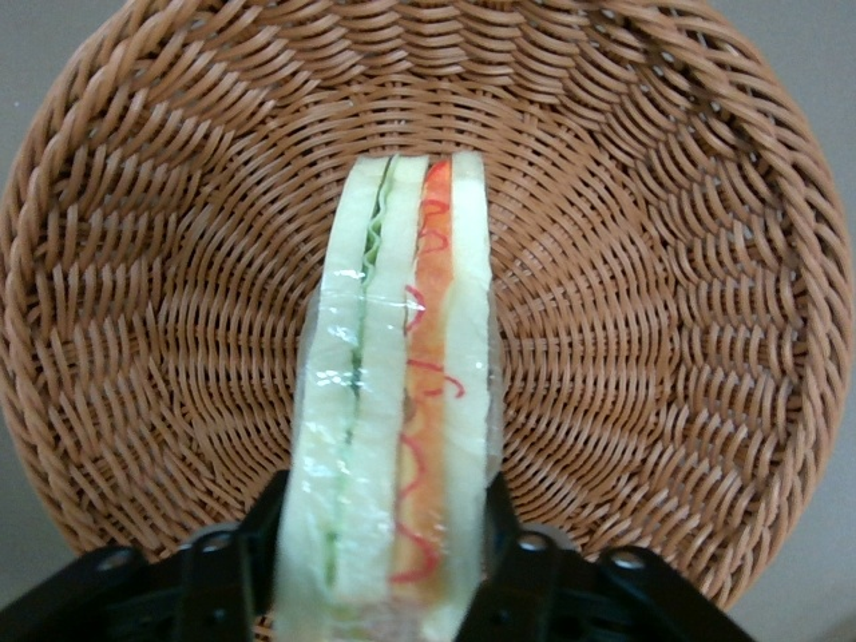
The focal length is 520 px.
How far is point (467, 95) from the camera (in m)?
0.19
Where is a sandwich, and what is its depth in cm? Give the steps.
Position in the image: (395, 403)
Opposite edges: (296, 387), (500, 412)
Size in pixels = √((500 − 296)² + (412 − 387)²) = 206 px
Actual size ≈ 5.7 cm
Depth = focal length × actual size ÷ size in pixels = 520 × 5.7 ÷ 206 = 14.4 cm
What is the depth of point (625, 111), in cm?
18.0
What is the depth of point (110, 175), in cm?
17.5
